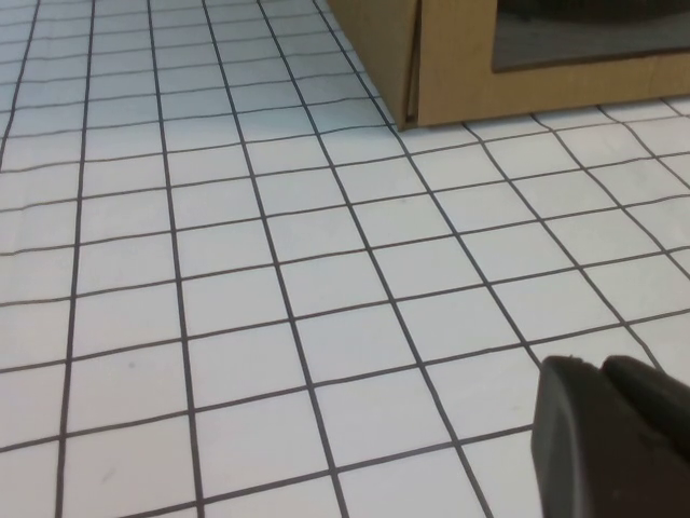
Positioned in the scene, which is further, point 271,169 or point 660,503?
point 271,169

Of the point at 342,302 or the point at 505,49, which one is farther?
the point at 505,49

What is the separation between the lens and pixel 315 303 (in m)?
0.30

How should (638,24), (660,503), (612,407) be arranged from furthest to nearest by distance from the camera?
(638,24)
(612,407)
(660,503)

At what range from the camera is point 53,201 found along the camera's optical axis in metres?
0.36

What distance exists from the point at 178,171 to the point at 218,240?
0.229 ft

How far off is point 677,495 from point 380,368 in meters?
0.20

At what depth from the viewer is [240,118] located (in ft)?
1.41

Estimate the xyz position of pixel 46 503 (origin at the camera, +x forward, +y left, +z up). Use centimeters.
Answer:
(22.7, 10.0, -8.1)

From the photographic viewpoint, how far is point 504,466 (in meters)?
0.24

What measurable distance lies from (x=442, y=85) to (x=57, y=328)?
0.25 m

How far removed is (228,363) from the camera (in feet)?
0.90

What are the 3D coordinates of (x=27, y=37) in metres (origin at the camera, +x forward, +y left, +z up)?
(0.517, 0.244, 0.181)

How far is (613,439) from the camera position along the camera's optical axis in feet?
0.28

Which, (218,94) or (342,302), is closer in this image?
(342,302)

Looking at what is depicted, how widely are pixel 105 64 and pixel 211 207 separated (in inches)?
7.92

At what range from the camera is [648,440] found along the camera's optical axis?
8.5 cm

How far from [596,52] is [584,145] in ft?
0.18

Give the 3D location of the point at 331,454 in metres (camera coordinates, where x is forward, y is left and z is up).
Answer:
(0.243, 0.002, -0.070)

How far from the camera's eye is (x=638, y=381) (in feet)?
0.33

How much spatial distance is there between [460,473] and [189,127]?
11.03 inches

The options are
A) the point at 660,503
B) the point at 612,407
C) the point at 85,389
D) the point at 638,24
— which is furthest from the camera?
the point at 638,24

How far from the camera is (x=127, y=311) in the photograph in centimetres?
29.6
